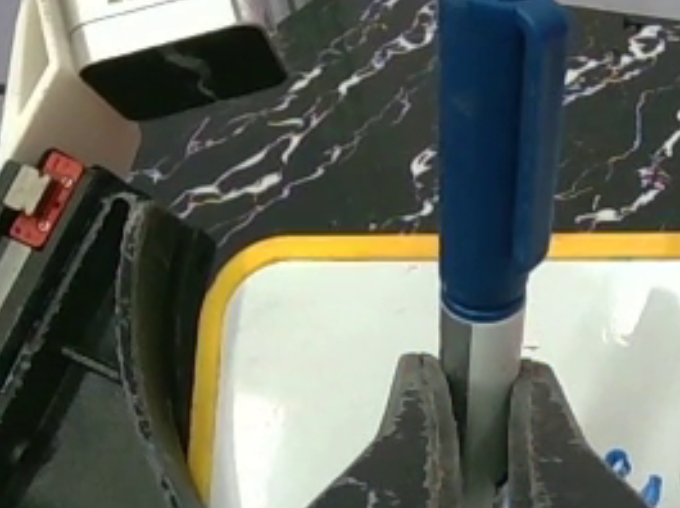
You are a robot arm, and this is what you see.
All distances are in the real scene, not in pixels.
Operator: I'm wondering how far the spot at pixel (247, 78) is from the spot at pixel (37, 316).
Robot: 7.3cm
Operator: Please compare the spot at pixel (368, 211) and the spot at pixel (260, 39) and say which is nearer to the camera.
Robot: the spot at pixel (260, 39)
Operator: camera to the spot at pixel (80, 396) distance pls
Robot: 22.7cm
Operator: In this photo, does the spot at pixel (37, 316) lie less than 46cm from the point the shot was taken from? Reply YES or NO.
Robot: YES
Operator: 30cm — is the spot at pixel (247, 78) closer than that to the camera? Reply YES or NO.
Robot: YES
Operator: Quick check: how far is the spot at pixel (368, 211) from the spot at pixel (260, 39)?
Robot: 29.6cm
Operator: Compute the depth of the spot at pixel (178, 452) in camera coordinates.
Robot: 23.0cm
